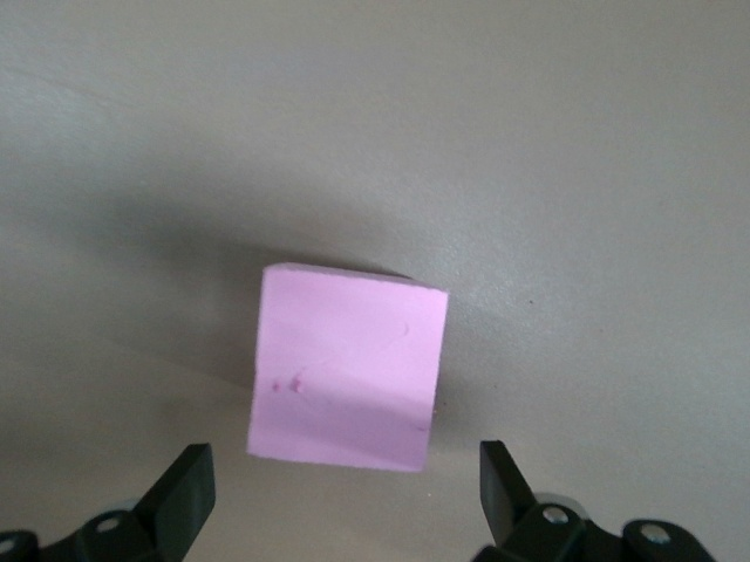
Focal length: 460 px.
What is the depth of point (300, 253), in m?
0.202
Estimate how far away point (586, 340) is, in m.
0.213
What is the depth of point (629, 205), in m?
0.209
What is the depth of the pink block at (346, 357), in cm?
15.3
